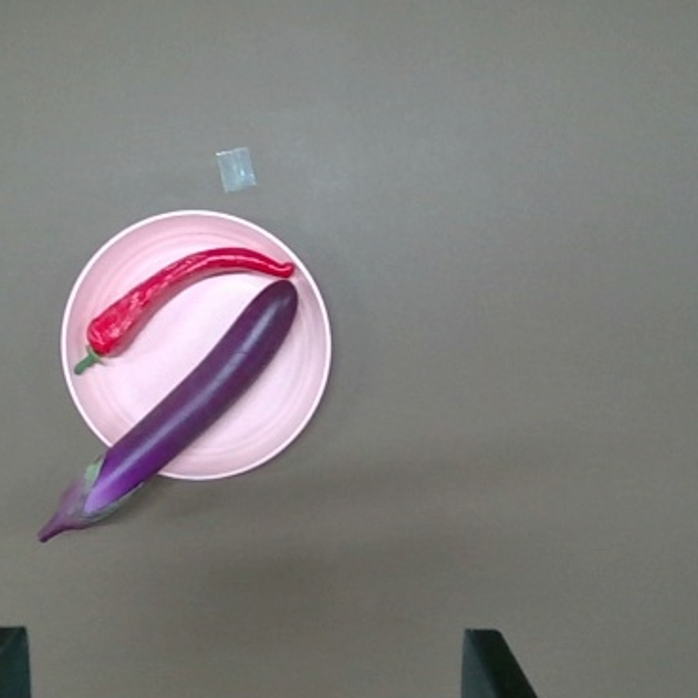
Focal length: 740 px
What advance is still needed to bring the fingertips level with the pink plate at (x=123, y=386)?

Approx. 39.9 centimeters

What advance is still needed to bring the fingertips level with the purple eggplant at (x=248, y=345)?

Approx. 36.7 centimeters

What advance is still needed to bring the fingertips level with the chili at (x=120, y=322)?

Approx. 38.1 centimeters

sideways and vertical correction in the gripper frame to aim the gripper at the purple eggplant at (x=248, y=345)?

2.4 centimeters to the left; 4.6 centimeters up

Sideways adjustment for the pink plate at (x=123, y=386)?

12.1 centimeters to the left

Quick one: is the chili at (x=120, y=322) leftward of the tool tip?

Yes

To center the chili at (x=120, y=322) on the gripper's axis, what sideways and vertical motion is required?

11.9 centimeters to the left; 6.2 centimeters up

